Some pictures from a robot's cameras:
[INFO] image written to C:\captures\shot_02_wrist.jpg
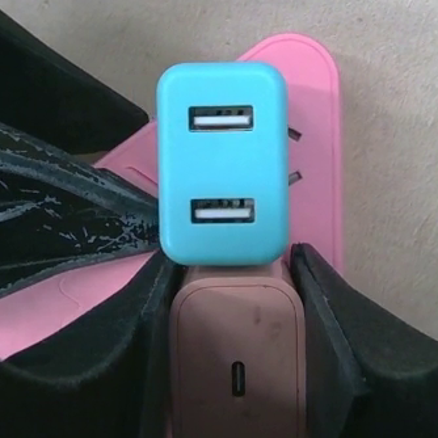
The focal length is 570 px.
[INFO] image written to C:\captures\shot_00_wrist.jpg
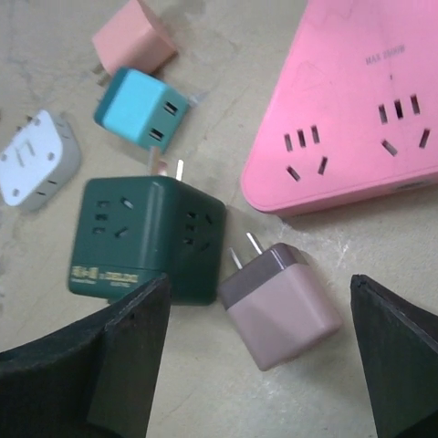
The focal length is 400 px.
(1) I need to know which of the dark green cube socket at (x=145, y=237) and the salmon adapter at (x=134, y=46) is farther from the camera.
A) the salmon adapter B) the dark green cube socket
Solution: A
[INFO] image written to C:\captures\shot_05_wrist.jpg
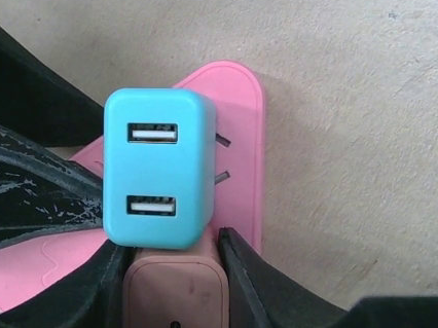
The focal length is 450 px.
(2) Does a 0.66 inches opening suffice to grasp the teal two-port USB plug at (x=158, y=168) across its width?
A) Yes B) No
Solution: B
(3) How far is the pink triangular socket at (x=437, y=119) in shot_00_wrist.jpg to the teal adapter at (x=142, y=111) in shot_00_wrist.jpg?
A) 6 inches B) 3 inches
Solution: A
